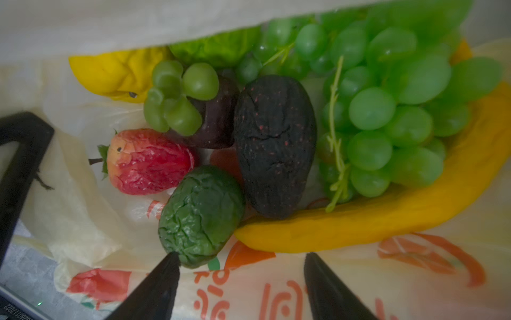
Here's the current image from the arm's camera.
1. How far should I advance the hand so its fingertips are level with the strawberry at x=148, y=162, in meters?
roughly 0.052 m
2. Is the strawberry at x=148, y=162 to the gripper's left or to its right?
left
